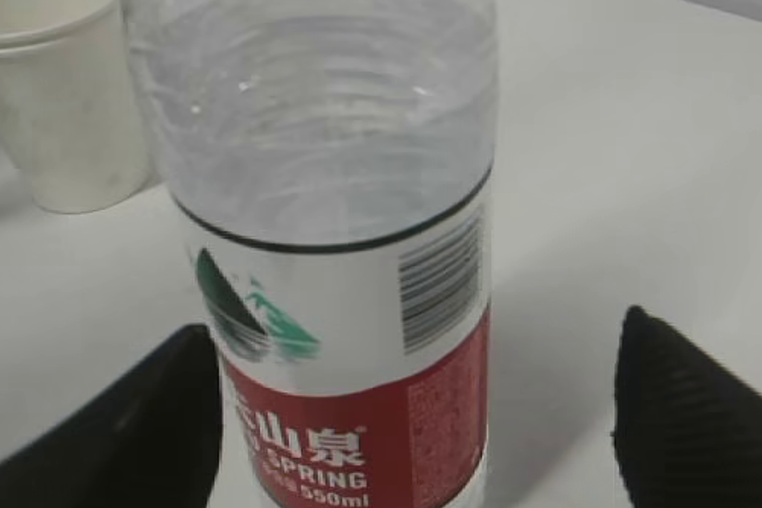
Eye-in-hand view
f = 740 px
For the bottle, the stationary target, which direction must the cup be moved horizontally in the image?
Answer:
right
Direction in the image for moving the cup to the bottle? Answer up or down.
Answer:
down
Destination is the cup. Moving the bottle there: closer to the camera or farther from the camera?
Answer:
farther
